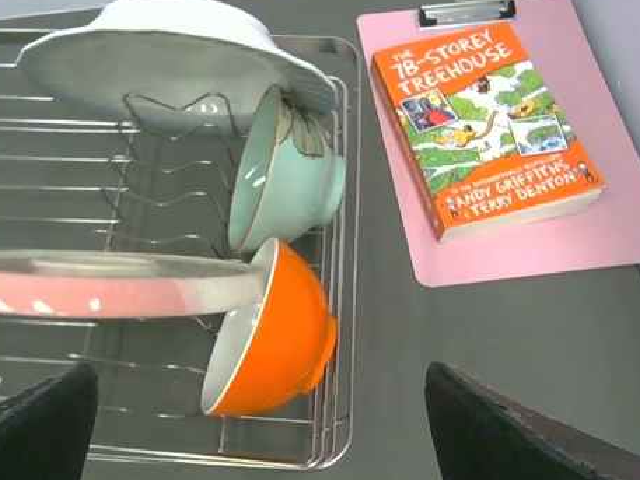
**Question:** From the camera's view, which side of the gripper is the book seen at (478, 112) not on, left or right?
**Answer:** Left

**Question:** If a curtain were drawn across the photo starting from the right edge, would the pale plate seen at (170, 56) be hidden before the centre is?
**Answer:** No

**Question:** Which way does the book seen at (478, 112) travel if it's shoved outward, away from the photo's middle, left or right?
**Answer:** Right

